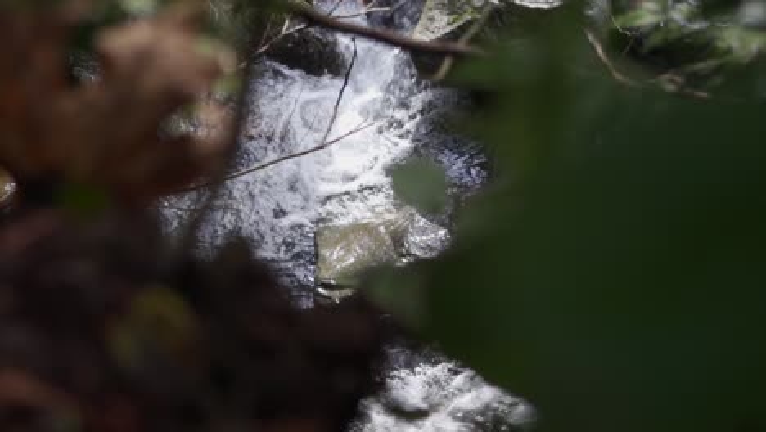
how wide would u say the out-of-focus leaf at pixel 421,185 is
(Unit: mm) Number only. 46
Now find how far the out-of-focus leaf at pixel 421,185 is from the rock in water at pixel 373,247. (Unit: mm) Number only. 2020
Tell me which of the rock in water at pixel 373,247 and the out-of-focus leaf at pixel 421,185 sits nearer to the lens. out-of-focus leaf
